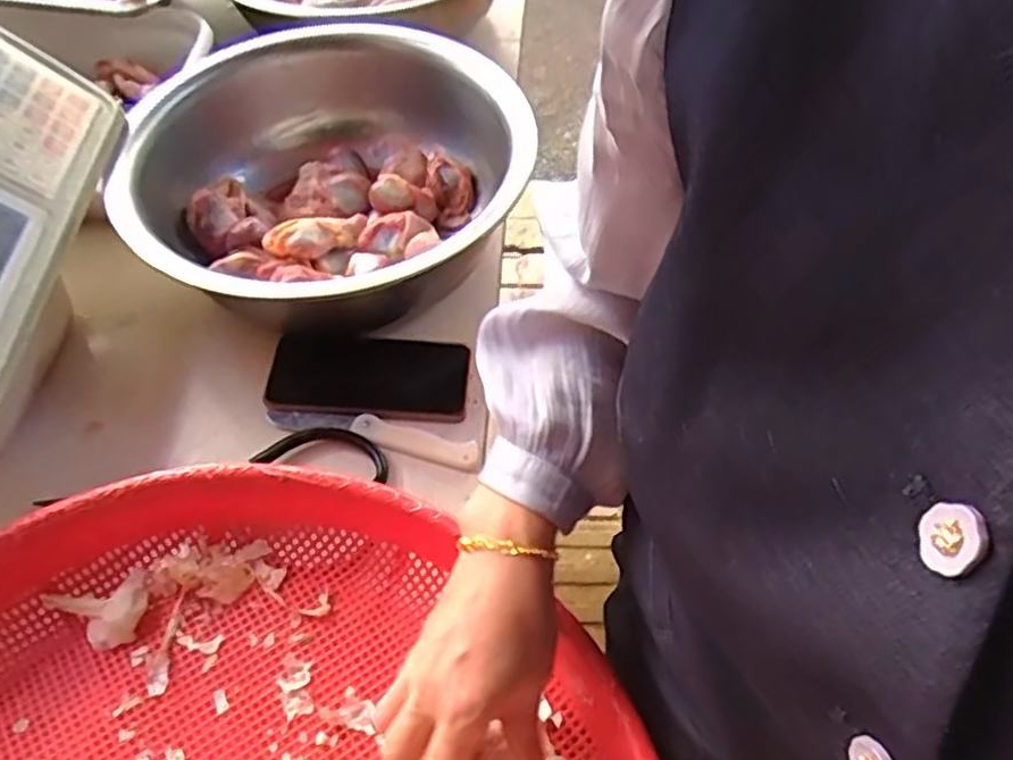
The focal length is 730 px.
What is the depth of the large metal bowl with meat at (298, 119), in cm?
64.1
